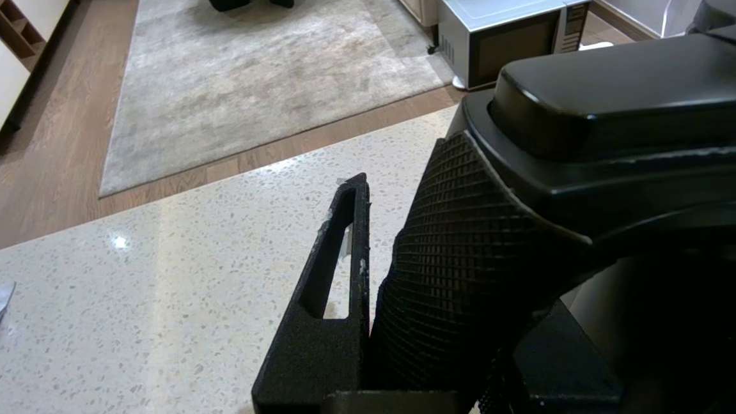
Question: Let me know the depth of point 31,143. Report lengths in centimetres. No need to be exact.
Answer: 211 cm.

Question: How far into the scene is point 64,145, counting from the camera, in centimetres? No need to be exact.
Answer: 204 cm.

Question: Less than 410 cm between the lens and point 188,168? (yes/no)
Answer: Yes.

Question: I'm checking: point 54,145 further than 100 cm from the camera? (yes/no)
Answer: Yes.

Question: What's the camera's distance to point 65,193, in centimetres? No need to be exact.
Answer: 181 cm.

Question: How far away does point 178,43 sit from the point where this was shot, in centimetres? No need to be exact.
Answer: 257 cm.

